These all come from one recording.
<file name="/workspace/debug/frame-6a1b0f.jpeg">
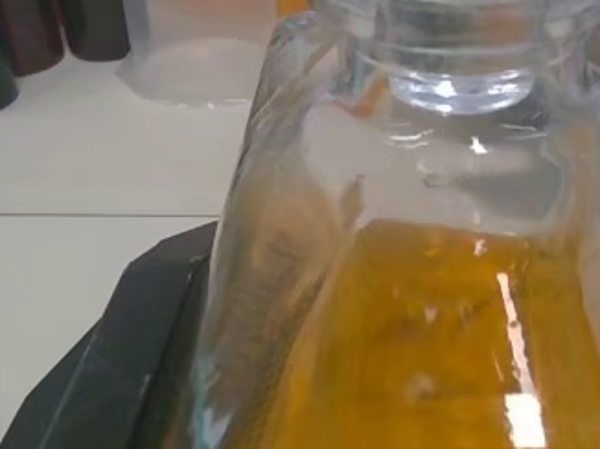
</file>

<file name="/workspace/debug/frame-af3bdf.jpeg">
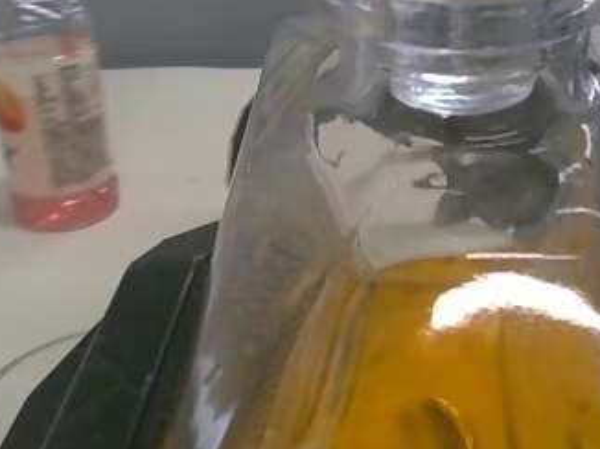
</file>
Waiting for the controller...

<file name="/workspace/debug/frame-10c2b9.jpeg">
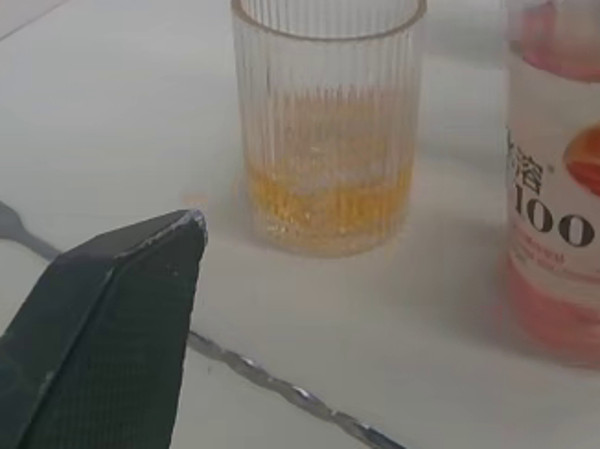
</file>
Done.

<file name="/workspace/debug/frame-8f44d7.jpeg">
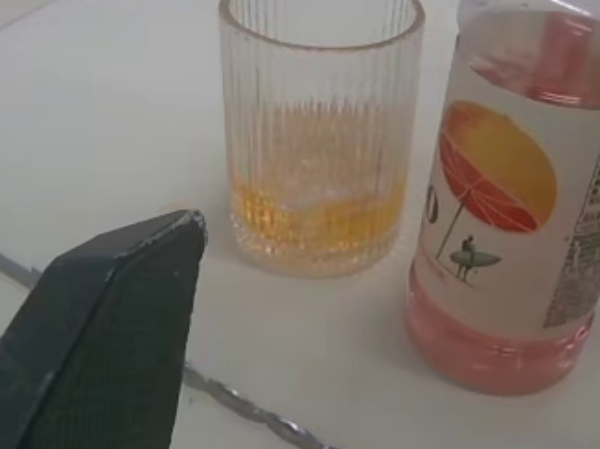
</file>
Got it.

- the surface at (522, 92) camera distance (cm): 17.1
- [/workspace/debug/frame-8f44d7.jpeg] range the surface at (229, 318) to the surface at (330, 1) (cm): 12.1
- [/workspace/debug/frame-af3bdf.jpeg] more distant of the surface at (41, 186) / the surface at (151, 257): surface at (41, 186)
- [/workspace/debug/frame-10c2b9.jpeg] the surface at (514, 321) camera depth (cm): 25.6
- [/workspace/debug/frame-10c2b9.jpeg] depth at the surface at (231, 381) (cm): 24.4
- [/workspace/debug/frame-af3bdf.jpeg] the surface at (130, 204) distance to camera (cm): 47.4
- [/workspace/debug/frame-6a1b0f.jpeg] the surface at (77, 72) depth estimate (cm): 35.8
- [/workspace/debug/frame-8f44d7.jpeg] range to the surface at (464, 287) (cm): 21.2
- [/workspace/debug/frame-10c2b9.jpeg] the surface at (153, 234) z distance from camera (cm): 8.6
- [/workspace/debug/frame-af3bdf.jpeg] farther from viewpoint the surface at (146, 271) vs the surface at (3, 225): surface at (3, 225)
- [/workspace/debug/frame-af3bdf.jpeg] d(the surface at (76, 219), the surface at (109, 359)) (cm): 39.7
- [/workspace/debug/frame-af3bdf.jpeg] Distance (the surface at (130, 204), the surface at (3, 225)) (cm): 7.3
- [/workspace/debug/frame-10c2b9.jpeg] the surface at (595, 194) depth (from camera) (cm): 19.3
